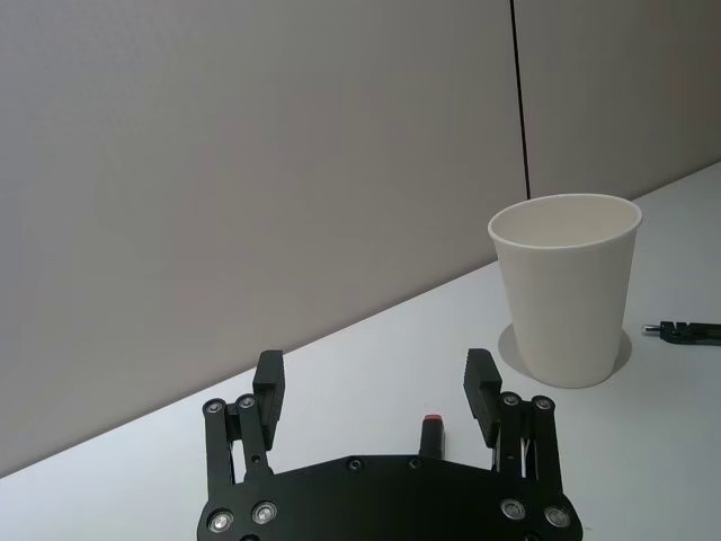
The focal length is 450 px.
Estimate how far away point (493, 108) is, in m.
0.436
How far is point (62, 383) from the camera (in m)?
0.354
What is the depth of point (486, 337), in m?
0.374
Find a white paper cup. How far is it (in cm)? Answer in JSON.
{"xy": [564, 269], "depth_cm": 25.1}
